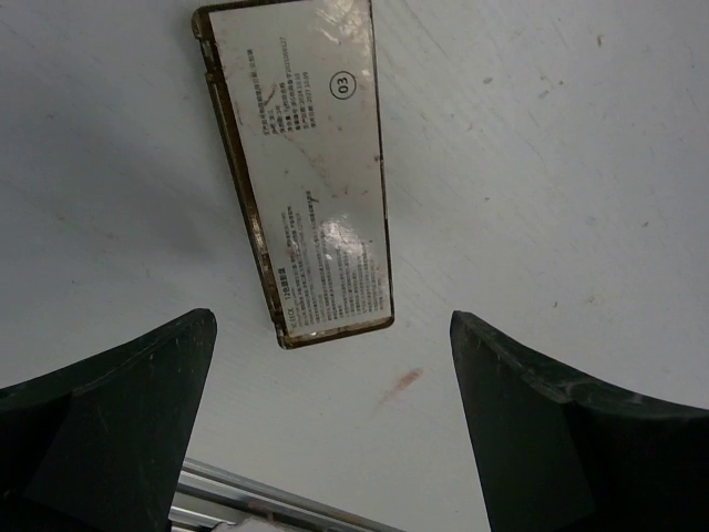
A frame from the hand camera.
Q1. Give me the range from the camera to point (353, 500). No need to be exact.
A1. around 11 inches

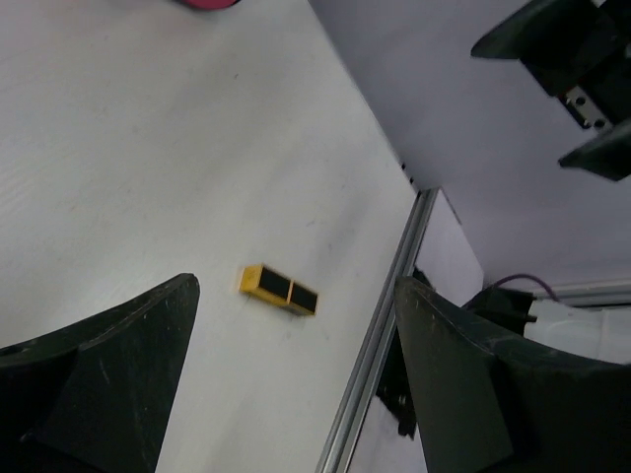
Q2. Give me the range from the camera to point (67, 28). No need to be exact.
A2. around 10 inches

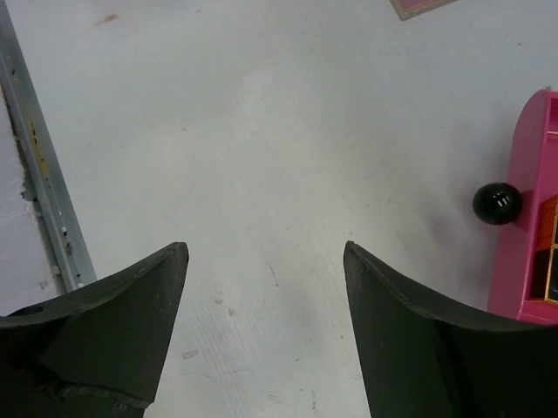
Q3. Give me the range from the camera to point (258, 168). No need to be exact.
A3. around 13 inches

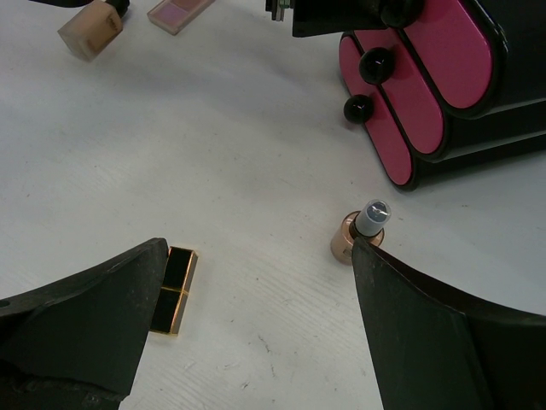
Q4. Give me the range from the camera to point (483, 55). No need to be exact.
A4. around 8 inches

